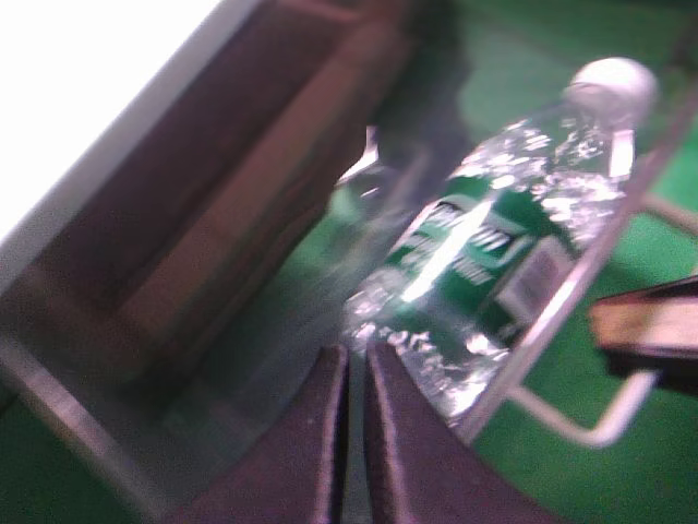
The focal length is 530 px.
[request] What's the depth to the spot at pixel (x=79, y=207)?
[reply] ~0.20 m
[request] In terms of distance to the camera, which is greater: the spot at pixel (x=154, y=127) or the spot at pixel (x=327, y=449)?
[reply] the spot at pixel (x=154, y=127)
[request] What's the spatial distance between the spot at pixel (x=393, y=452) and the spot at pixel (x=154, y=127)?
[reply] ~0.18 m
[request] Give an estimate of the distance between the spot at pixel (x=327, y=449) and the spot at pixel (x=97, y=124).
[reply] ~0.17 m
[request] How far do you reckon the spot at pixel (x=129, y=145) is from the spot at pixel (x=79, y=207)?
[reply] ~0.03 m
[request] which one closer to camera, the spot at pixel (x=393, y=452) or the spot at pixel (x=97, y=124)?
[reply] the spot at pixel (x=393, y=452)
